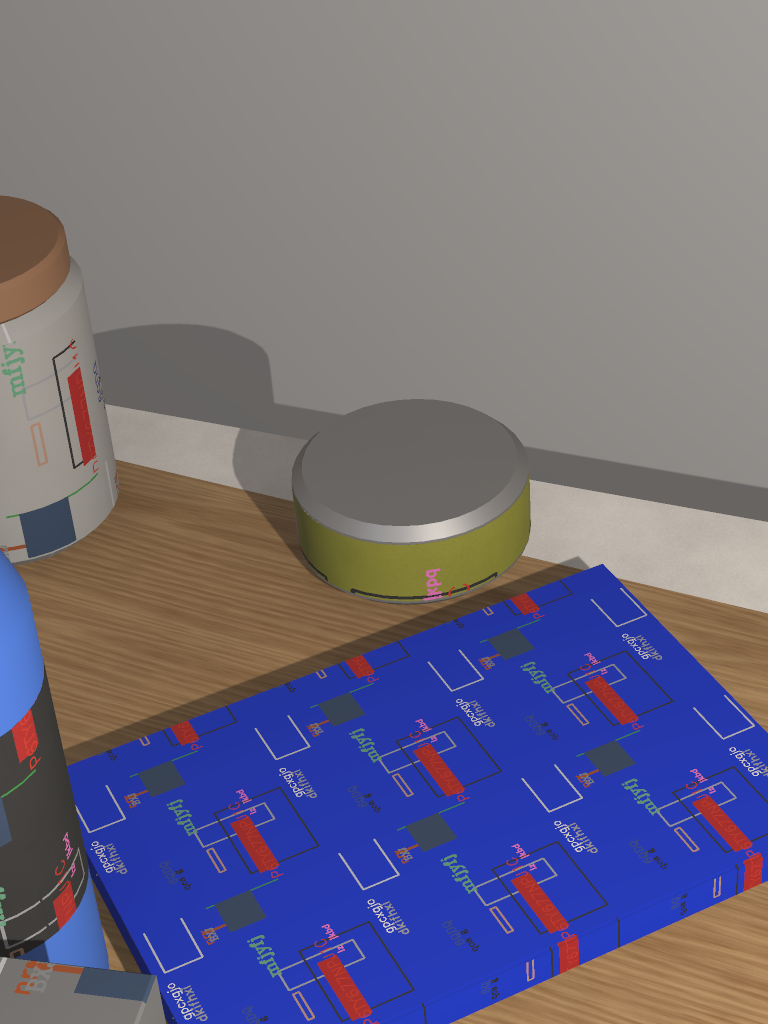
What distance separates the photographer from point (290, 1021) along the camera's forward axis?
22.17 inches

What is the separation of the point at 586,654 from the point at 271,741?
4.26 inches

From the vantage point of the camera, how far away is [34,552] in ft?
2.442

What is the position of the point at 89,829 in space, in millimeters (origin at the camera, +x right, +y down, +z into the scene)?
(-90, 97, 626)

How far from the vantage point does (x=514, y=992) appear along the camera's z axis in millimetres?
580

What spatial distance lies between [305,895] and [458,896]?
45mm

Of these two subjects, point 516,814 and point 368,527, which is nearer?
point 516,814

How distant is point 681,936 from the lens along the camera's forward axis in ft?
1.948

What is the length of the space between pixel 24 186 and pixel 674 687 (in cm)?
61.0

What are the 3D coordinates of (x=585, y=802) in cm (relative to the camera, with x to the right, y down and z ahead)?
(6.1, 8.8, 62.2)

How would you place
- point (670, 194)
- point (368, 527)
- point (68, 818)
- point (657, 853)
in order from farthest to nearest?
point (670, 194) > point (368, 527) > point (657, 853) > point (68, 818)

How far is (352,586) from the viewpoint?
0.718m

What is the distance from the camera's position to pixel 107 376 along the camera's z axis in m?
1.202

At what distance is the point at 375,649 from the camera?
68.4 centimetres

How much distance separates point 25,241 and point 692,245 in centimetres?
40.5

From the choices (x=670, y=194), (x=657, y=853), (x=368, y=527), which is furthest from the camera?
(x=670, y=194)

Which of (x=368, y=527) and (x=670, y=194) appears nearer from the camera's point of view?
(x=368, y=527)

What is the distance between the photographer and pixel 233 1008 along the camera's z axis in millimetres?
568

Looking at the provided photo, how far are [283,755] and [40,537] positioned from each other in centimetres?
14.9

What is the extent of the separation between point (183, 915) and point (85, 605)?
167 millimetres

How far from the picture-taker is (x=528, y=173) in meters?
1.013

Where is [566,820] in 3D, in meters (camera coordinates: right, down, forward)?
(0.055, 0.093, 0.617)

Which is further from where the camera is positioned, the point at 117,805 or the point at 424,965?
the point at 117,805
